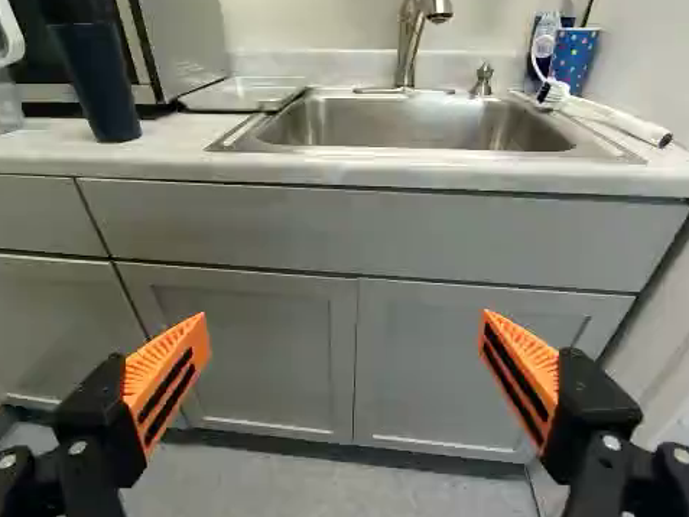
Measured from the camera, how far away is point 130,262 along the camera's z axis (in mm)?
618

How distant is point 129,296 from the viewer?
0.676m

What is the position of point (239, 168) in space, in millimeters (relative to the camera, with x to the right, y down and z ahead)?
(-151, -129, 487)

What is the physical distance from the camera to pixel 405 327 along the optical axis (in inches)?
25.18

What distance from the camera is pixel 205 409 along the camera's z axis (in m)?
0.884

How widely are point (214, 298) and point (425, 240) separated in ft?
1.313

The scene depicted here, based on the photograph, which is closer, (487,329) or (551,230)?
(487,329)

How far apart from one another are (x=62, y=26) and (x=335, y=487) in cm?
102.2

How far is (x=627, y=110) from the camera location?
0.632 metres

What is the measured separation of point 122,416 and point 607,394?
0.162 meters

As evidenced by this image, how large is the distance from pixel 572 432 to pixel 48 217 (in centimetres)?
75.3

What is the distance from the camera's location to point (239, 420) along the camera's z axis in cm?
88.6

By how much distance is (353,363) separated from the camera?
28.37 inches

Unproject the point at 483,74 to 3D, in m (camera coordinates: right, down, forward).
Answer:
(0.345, -0.459, 0.844)

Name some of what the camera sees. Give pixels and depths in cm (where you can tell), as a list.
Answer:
- dotted blue cup (572, 58): 73.2 cm
- dark blue cup (97, 85): 48.2 cm
- grey cabinets (422, 240): 52.7 cm
- flat clear tray (246, 94)
- pale counter (343, 171): 47.5 cm
- faucet (409, 28): 77.6 cm

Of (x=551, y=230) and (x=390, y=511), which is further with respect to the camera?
(x=390, y=511)

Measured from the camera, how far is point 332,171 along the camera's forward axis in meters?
0.476

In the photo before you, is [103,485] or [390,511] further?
[390,511]
